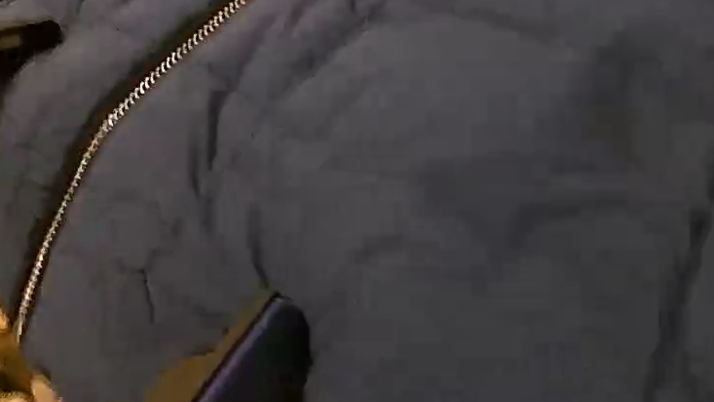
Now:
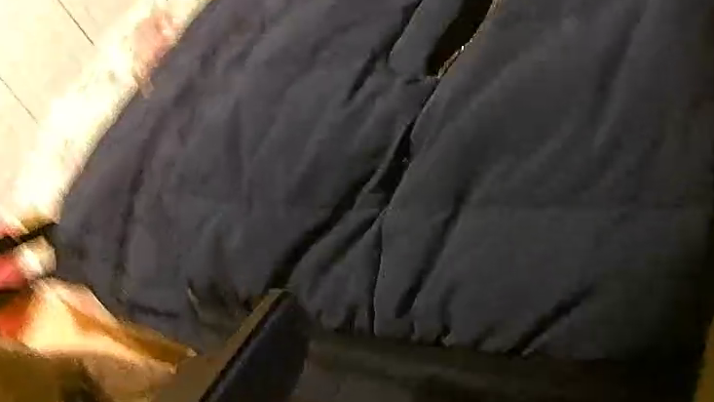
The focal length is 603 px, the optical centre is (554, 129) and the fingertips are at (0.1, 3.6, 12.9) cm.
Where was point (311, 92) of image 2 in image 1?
[547, 321]
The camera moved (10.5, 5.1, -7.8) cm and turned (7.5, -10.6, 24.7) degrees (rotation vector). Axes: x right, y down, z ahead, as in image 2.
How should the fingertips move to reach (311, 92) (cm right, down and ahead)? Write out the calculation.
Same point in image 1: (547, 321)
Lens distortion: significant, but it mostly cancels in the depth
Corrected for the turn = (547, 321) rotated by (-7.5, 10.6, -24.7) degrees = (765, 376)
Disparity in x = 765 - 311 = 454 px
Pixels from centre = 765 - 554 = 211 px
Depth = (focal length · move right - pixels from centre · move ahead) / disparity = (603 · 10.5 - 211 · (-7.8)) / 454 = (6331.5 - (-1645.8)) / 454 = 7977.3 / 454 = 17.6 cm
Right of the camera ≈ -7.5 cm
Down from the camera ≈ -1.1 cm
From the fingertips = (right, down, depth) - fingertips = (-7.5, -1.1, 17.6) - (0.1, 3.6, 12.9) = (-7.6, -4.7, 4.7) cm
Would the fingertips close on that exact spot? no
